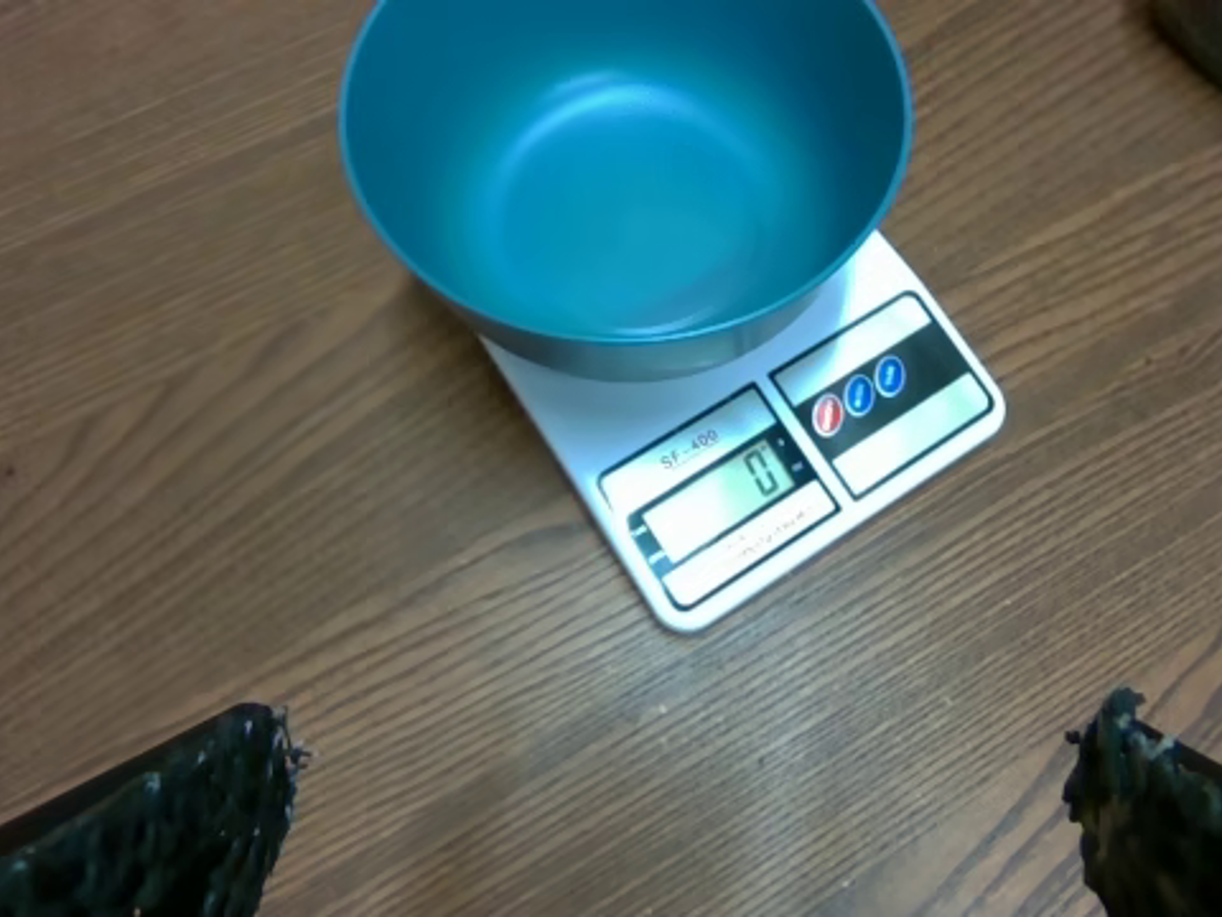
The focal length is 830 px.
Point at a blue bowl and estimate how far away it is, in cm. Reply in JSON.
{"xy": [627, 156], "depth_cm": 30.7}
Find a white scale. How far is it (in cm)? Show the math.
Pixel: (739, 459)
Edges: (582, 495), (920, 281)
Size in pixels = sqrt((920 - 582)^2 + (495 - 281)^2) = 400 px
Actual size ≈ 15.1 cm
Depth = focal length * actual size / size in pixels = 830 * 15.1 / 400 = 31.3 cm
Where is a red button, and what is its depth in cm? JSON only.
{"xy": [831, 411], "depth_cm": 29.9}
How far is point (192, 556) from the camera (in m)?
0.294
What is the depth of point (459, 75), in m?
0.280
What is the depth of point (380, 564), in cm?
29.4
